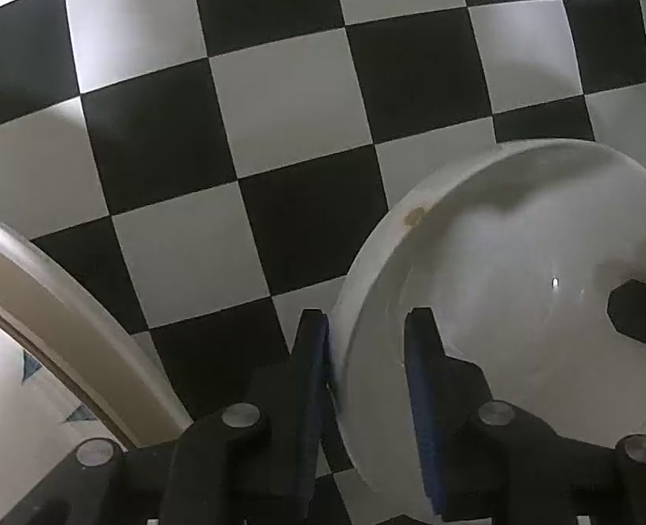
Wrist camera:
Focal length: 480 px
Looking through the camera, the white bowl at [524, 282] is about 15.8 centimetres away.
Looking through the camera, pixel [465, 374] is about 9.4 centimetres away.
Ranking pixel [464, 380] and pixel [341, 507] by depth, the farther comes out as pixel [341, 507].
